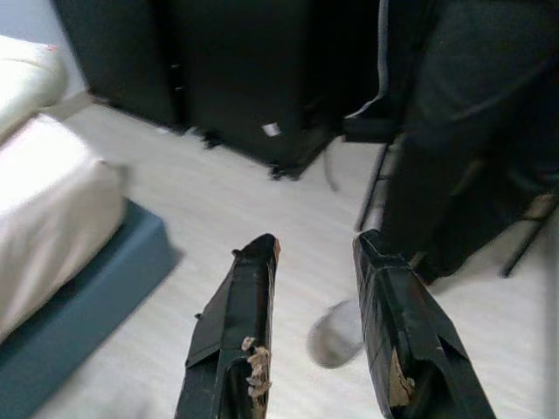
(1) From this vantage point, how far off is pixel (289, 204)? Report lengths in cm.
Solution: It's roughly 105.1 centimetres from the lens.
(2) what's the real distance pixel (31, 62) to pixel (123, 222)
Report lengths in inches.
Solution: Somewhere around 13.2 inches.
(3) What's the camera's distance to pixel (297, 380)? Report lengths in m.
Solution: Close to 0.724 metres.
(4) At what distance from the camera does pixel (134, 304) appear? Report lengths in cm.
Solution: I'd estimate 82.1 centimetres.
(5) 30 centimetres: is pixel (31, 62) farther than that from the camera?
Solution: yes
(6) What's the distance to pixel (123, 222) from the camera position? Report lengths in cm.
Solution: About 73.9 centimetres.
